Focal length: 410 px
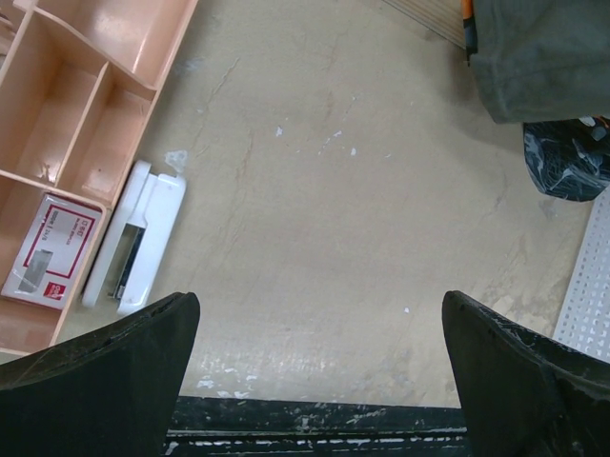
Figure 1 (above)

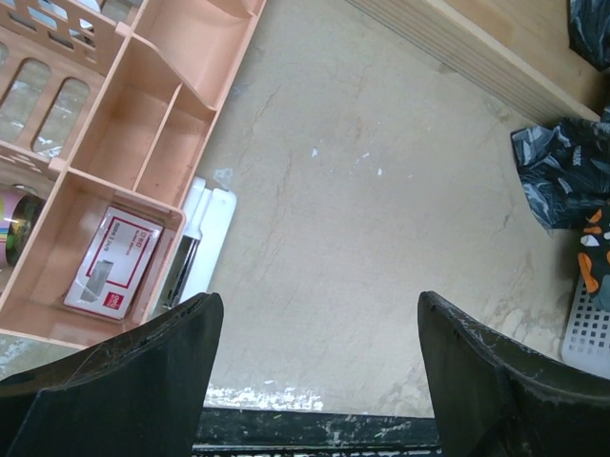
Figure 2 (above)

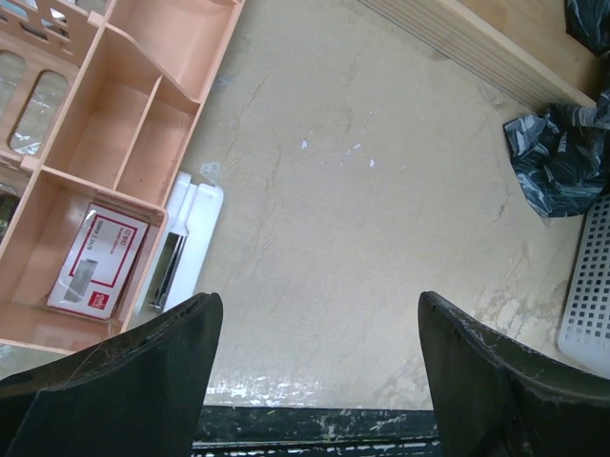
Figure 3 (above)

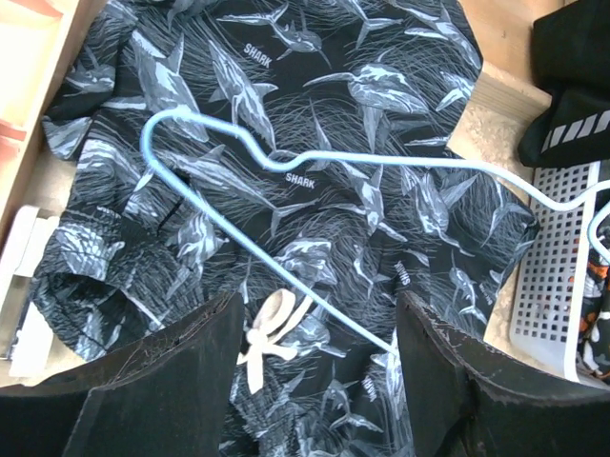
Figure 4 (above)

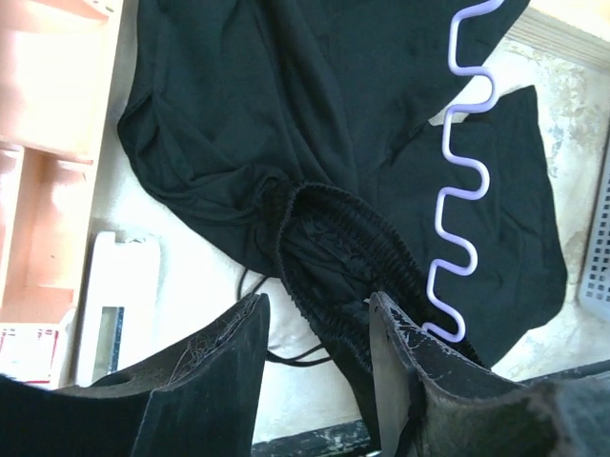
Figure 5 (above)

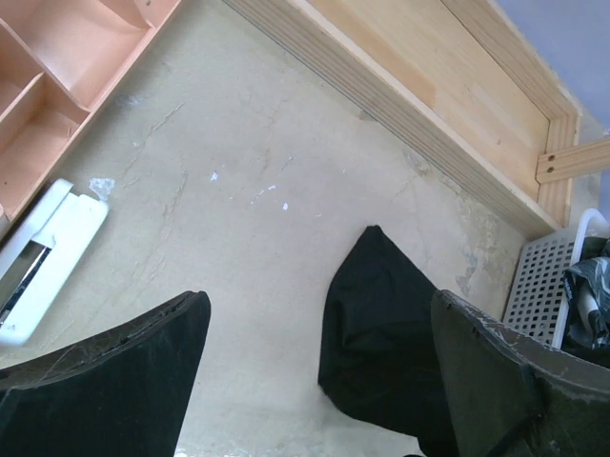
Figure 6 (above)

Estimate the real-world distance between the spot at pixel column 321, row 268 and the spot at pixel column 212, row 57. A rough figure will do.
214 mm
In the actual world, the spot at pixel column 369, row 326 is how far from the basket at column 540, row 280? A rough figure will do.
264 mm
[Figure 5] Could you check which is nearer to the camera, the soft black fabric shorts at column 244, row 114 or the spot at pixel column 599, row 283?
the soft black fabric shorts at column 244, row 114
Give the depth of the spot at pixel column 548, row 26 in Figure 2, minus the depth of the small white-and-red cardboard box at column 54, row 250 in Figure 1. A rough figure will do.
227 mm
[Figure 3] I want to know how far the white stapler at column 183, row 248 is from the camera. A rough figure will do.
292 mm
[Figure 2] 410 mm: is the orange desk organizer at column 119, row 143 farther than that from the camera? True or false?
false
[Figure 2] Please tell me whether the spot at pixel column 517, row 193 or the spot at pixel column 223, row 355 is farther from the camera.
the spot at pixel column 517, row 193
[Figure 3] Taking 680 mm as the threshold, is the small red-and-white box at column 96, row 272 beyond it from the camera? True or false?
false
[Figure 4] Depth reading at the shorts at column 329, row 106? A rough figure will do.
384 mm
